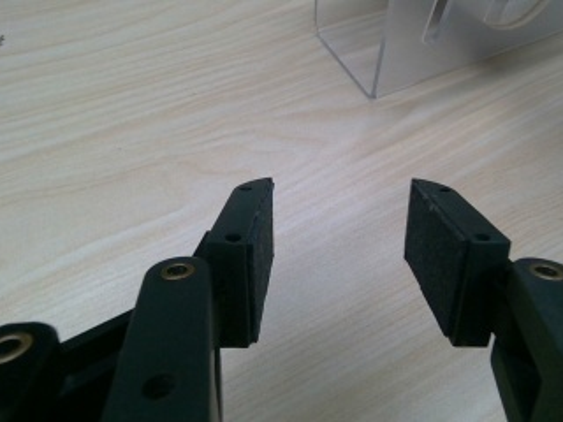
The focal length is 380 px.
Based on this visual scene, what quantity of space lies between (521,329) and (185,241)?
5.01 inches

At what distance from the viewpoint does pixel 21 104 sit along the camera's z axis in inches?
8.12

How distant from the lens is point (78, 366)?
0.066 m

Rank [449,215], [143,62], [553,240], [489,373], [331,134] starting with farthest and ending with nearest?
1. [143,62]
2. [331,134]
3. [553,240]
4. [489,373]
5. [449,215]

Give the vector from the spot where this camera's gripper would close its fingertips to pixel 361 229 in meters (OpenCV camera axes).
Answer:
(0.020, 0.012, 0.054)

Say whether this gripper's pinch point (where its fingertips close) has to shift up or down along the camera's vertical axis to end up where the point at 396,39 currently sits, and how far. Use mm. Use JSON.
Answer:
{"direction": "up", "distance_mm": 74}

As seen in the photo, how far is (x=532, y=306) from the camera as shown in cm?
6.2

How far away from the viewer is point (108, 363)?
0.066 meters

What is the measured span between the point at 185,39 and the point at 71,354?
0.684 ft

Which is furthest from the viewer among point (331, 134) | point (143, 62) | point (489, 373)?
point (143, 62)

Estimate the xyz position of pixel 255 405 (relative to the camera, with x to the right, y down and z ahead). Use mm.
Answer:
(-8, 65, 129)

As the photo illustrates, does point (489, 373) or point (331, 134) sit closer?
point (489, 373)

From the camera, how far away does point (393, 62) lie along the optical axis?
181 millimetres

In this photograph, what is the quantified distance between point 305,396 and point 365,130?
0.409 ft

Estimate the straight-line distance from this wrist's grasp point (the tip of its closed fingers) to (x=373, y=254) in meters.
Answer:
0.058

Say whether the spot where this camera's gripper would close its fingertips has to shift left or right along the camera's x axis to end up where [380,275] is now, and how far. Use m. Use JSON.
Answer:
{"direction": "right", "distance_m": 0.025}

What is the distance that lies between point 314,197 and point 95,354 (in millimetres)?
116

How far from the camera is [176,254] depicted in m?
0.159

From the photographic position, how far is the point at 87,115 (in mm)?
201

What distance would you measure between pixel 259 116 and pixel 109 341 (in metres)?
0.147

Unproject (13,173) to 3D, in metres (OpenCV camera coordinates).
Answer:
(-0.120, -0.017, 0.183)

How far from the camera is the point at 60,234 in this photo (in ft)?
0.543

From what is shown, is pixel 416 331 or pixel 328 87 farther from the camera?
pixel 328 87

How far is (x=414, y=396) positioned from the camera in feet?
0.415

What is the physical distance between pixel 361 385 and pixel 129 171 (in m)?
0.135

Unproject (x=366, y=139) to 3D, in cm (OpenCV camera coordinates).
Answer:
(4.3, -3.5, 18.6)
